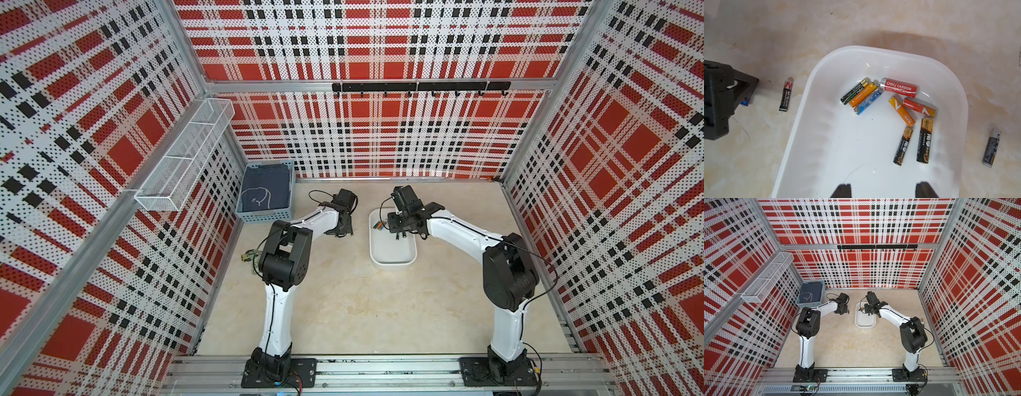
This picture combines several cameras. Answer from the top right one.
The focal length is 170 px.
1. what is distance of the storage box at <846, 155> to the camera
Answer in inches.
9.1
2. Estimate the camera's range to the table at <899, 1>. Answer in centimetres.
26.8
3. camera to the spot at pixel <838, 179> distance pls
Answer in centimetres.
22.6
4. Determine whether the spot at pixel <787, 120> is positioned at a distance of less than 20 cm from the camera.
no
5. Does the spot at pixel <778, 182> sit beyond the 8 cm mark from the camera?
yes
